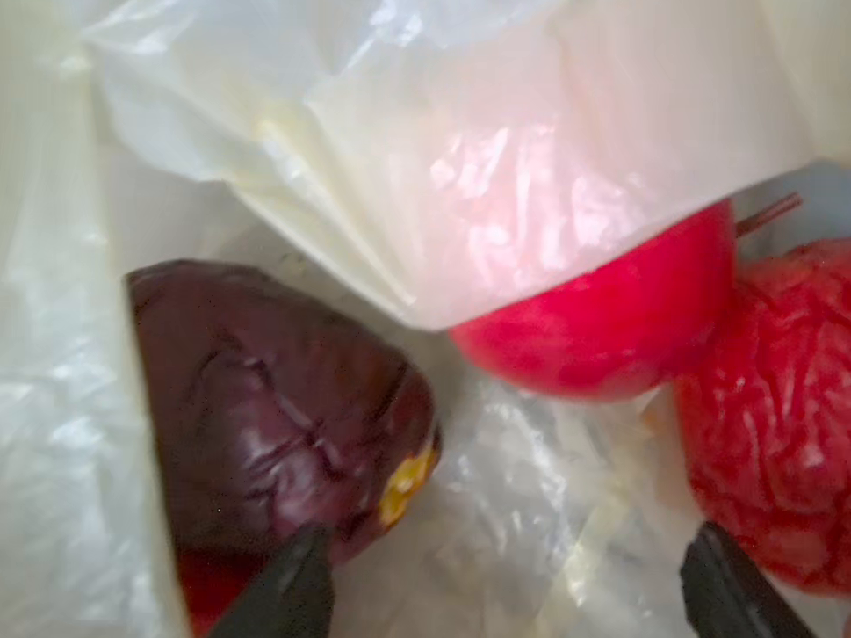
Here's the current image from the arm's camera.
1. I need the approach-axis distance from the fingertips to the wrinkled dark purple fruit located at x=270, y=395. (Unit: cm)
Around 2.6 cm.
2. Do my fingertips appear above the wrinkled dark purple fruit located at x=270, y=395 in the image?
No.
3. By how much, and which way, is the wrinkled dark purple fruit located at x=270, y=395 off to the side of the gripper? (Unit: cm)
4.7 cm left.
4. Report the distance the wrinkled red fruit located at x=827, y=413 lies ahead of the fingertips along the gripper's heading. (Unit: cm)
Around 1.9 cm.
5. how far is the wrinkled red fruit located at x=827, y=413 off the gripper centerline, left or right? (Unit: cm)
5.5 cm right.
